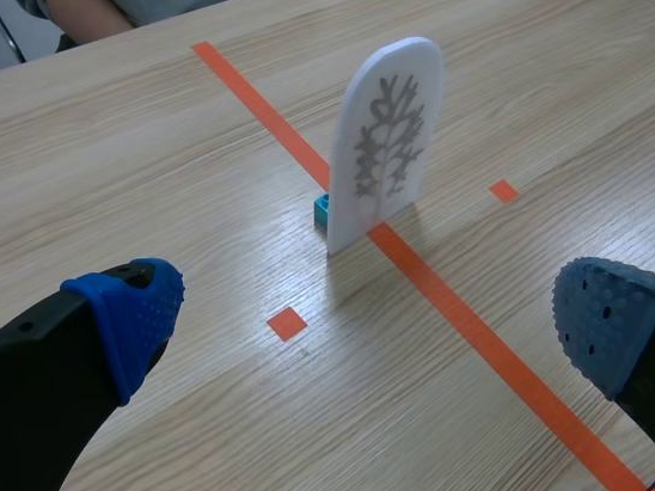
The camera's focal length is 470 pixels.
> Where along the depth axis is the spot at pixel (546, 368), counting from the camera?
About 0.307 metres.
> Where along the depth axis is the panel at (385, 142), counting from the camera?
About 0.302 metres.
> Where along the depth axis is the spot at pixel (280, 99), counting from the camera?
About 0.453 metres.
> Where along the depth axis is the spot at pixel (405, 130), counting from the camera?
About 0.309 metres.
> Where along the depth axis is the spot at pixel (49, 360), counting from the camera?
About 0.074 metres.
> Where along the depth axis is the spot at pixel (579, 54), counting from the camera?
About 0.507 metres.
